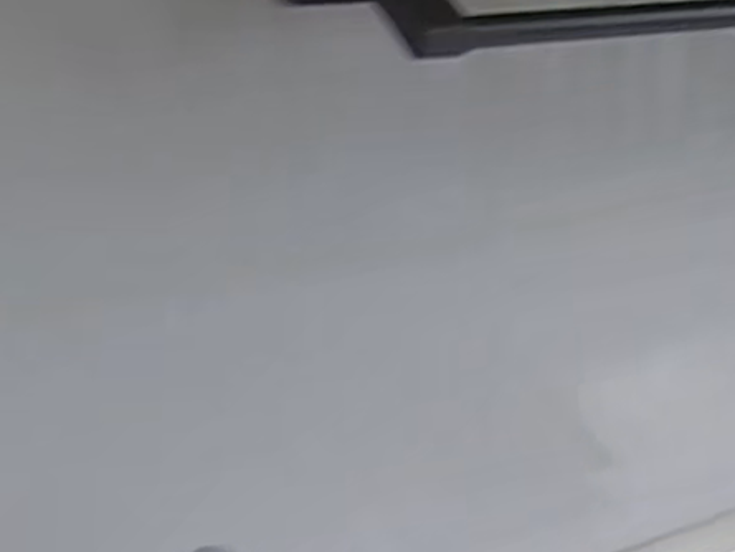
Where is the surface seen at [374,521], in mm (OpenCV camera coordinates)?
(6, 193, 902)

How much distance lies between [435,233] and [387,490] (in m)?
0.207

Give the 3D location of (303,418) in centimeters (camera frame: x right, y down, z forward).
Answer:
(-4.8, 10.9, 88.2)

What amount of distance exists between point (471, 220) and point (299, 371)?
18.6 centimetres

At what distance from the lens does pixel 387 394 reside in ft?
2.971

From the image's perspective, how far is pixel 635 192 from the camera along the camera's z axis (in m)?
0.969

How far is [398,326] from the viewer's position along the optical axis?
0.905 meters

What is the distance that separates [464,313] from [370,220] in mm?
126

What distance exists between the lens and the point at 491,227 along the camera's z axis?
93.3 centimetres

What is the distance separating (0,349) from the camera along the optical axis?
0.730m

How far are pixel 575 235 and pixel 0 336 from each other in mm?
474

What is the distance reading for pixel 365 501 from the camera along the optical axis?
907 mm

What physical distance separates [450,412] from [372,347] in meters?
0.088

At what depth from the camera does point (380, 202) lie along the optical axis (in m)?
0.867

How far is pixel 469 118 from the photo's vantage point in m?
0.887

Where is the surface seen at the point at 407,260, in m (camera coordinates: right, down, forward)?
(0.032, -0.013, 0.892)

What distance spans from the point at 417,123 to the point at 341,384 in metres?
0.211

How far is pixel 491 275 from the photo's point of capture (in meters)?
0.938
